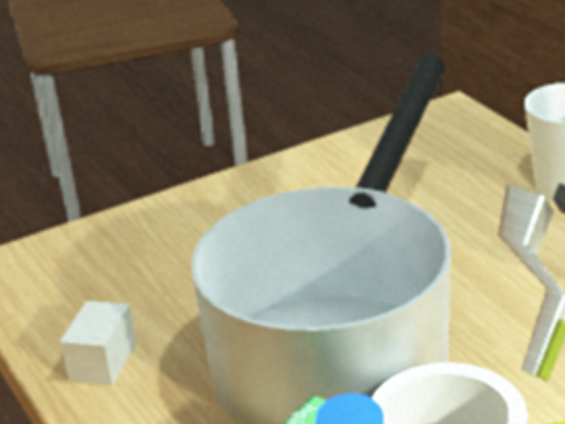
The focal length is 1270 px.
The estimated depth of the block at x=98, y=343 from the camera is 86.9 cm.
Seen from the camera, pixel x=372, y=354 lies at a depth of 77.7 cm.
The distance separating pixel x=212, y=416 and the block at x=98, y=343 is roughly 9.4 cm.
